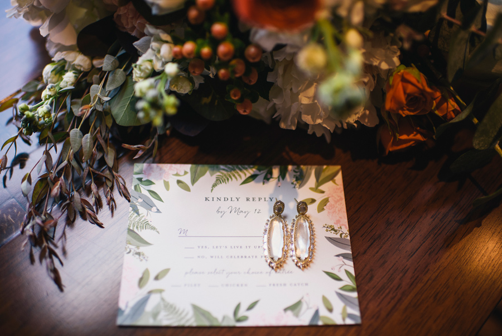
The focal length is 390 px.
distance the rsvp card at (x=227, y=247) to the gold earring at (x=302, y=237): 5 centimetres
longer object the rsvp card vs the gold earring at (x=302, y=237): the rsvp card
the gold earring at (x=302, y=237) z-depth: 25 centimetres
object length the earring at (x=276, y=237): 5 centimetres
